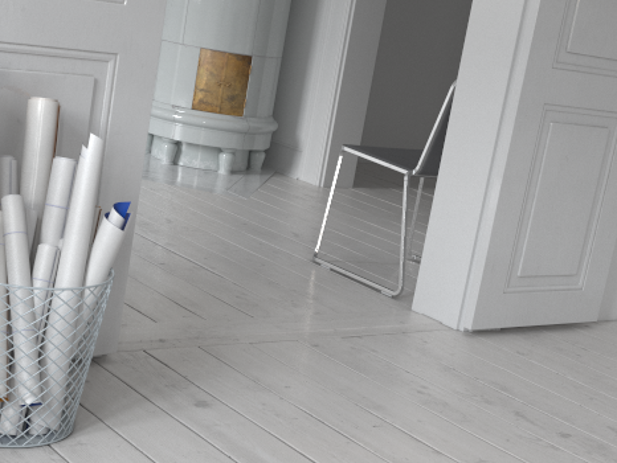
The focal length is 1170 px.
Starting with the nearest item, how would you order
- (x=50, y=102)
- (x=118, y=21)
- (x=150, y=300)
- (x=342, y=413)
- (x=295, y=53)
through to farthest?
(x=50, y=102)
(x=118, y=21)
(x=342, y=413)
(x=150, y=300)
(x=295, y=53)

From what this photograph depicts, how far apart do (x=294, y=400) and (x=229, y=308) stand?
0.77 meters

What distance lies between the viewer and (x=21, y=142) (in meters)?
2.59

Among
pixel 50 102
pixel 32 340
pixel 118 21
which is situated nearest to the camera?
pixel 32 340

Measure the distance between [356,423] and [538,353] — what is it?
1105 mm

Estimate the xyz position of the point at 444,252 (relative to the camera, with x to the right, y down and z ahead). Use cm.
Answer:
(45, 7, 389)

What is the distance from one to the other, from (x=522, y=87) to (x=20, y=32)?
1697mm

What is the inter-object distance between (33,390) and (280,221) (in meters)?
2.88

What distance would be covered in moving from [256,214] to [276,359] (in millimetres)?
2036

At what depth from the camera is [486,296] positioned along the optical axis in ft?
12.4

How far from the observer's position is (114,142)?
9.12ft

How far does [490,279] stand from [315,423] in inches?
46.9

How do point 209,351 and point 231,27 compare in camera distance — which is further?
point 231,27

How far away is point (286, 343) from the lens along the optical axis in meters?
3.38

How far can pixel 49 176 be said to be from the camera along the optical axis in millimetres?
2532

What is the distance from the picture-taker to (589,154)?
393 centimetres

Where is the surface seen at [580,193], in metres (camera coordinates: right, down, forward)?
(0.91, -0.13, 3.96)

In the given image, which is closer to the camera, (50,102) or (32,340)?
(32,340)

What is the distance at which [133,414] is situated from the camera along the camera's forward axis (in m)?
2.64

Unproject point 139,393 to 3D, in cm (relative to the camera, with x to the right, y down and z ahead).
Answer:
(-40, 39, 278)

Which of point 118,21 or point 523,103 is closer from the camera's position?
point 118,21

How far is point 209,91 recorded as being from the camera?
19.7 ft

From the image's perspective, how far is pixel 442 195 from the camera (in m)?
3.90
